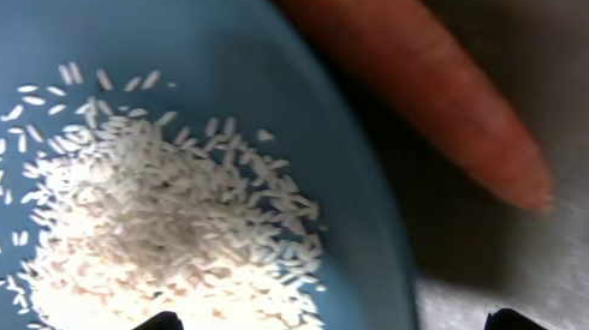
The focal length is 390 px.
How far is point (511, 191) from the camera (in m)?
0.093
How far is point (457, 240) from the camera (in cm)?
11.2
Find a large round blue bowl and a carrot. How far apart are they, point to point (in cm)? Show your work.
Large round blue bowl: pixel (194, 27), depth ~ 10.8 cm
Carrot: pixel (360, 15), depth ~ 8.3 cm
Difference across the image ~ 4.5 cm
Depth difference = 10.8 - 8.3 = 2.5 cm
Straight-line distance = sqrt(difference across the image**2 + depth difference**2) = sqrt(4.5**2 + 2.5**2) = 5.1 cm
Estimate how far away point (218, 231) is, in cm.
12.3
